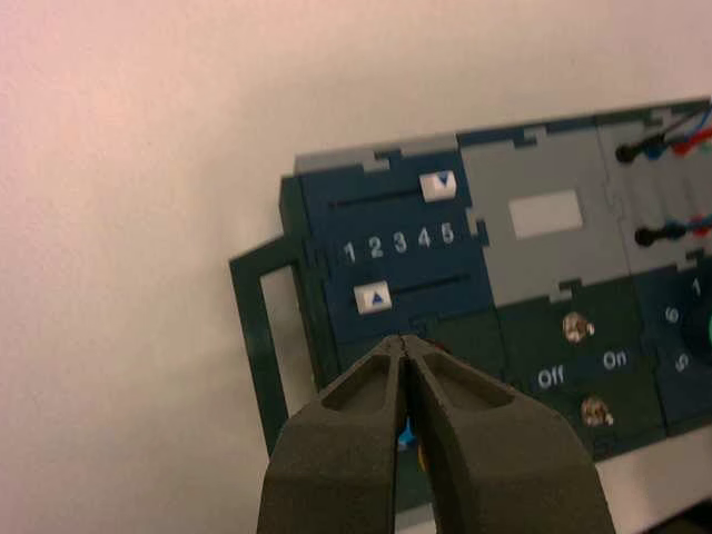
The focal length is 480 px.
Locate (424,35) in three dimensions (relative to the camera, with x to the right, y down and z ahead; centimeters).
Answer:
(5.3, -17.8, 36.7)

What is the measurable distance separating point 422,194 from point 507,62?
17.0cm

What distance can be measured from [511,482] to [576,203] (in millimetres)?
281

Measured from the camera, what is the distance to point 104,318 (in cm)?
31.2

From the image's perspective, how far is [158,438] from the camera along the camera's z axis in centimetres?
30.9

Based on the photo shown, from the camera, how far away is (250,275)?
0.860ft

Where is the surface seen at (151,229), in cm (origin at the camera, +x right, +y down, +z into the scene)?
(-13.5, -2.5, 32.2)

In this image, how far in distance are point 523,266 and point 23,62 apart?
1.144 feet

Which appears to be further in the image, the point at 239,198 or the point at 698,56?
the point at 698,56

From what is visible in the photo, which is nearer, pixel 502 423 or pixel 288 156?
pixel 502 423

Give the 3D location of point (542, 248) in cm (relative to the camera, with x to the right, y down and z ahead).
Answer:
(11.6, -1.1, 29.5)

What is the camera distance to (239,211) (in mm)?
332

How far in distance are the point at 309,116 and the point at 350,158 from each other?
89 millimetres

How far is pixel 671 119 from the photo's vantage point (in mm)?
319

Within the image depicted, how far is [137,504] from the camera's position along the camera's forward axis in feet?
1.00

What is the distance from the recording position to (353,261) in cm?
27.2

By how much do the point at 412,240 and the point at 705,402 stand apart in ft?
0.73

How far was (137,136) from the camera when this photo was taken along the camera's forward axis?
0.33 metres

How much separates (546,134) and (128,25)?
0.29 metres

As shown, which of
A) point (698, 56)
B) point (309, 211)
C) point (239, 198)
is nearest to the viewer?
point (309, 211)

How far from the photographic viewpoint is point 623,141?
31.2 cm

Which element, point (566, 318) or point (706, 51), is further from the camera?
point (706, 51)

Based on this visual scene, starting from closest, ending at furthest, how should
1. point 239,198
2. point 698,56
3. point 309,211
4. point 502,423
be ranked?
point 502,423, point 309,211, point 239,198, point 698,56
